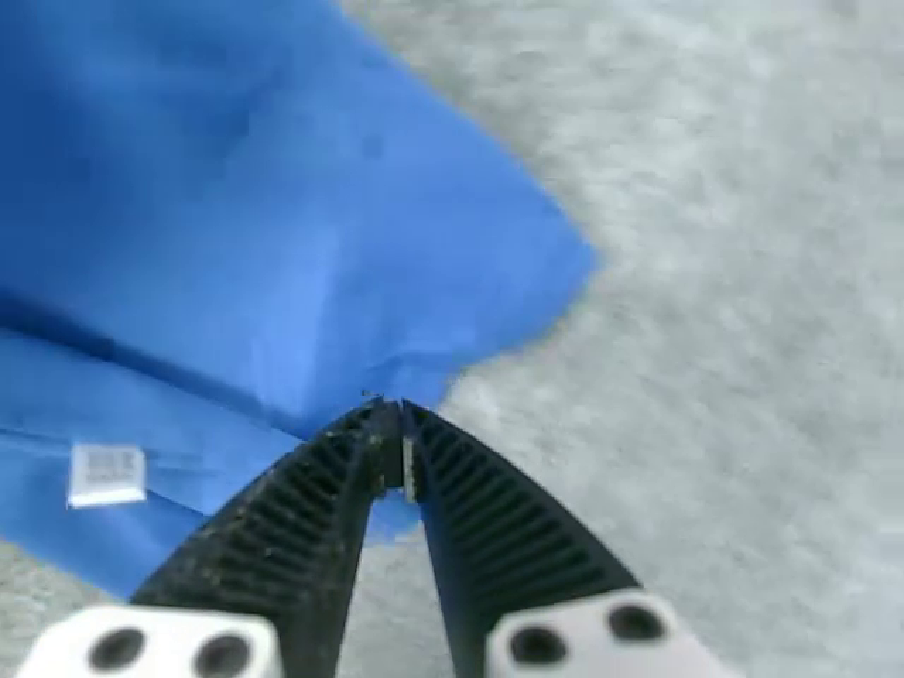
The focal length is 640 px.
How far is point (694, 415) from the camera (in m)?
0.214
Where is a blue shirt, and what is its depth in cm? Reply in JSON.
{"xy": [239, 239], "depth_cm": 17.6}
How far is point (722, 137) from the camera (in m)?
0.188
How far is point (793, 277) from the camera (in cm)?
20.5
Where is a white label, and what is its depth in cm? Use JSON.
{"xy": [105, 472], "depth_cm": 18.8}
